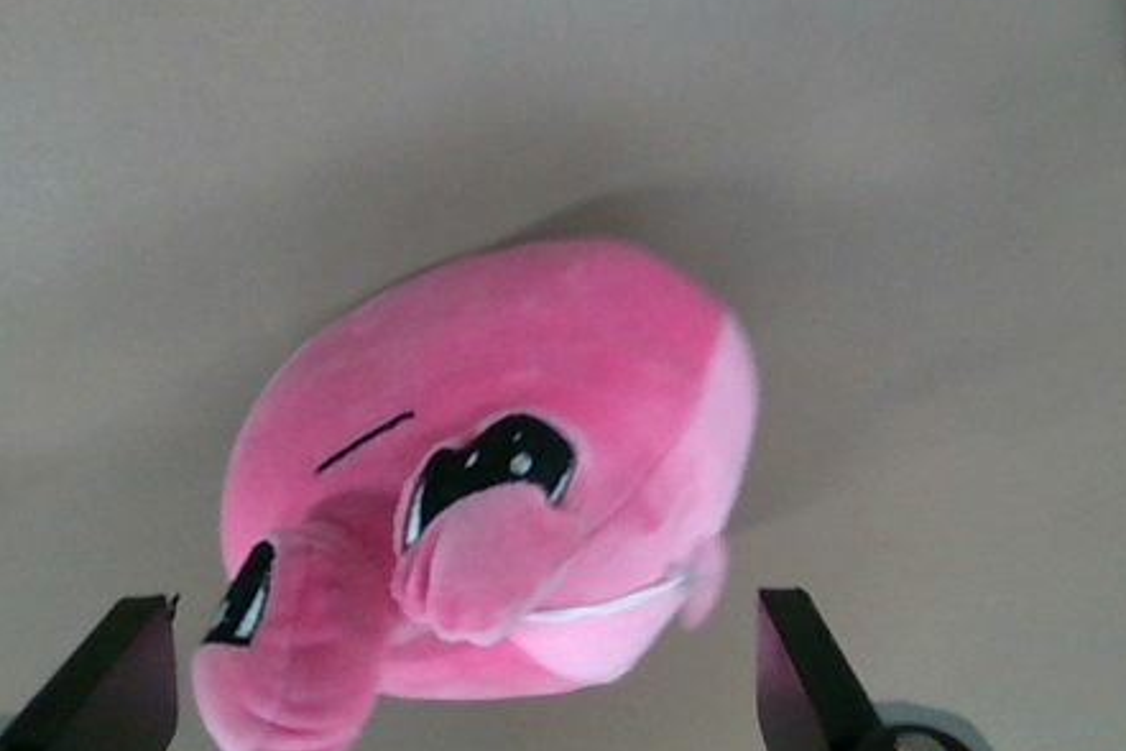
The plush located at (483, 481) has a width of 0.168 m.
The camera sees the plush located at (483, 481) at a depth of 0.222 m.
